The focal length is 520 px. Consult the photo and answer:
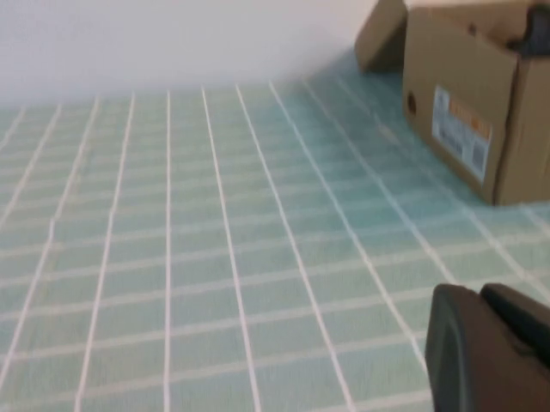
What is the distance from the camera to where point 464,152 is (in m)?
0.44

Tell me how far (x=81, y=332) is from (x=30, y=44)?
0.46 metres

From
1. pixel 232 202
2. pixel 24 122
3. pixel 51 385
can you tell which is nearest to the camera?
pixel 51 385

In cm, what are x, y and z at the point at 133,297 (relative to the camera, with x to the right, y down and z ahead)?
(-9.4, 5.8, 35.4)

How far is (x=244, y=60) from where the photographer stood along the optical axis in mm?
694

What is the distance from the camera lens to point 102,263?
1.276 ft

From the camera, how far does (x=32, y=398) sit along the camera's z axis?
288 millimetres

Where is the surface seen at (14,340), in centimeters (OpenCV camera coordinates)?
(-16.1, 8.0, 32.7)

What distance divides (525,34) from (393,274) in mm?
317

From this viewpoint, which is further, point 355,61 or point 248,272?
point 355,61

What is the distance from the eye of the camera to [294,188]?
0.46 meters

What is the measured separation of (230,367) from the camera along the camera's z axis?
297 millimetres

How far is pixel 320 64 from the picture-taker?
0.71 m

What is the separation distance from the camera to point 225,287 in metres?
0.36

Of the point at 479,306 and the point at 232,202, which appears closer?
the point at 479,306

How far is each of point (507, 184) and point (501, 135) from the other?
4.2 cm

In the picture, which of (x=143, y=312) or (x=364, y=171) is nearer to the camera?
(x=143, y=312)

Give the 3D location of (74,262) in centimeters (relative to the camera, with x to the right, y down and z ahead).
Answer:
(-14.8, 3.7, 39.2)

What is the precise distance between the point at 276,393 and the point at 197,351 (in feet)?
0.19

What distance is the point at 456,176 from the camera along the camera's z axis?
461mm

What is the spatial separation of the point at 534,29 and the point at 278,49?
312mm

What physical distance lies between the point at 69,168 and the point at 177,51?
0.783 feet

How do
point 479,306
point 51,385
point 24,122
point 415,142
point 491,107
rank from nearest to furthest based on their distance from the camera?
point 479,306 → point 51,385 → point 491,107 → point 415,142 → point 24,122
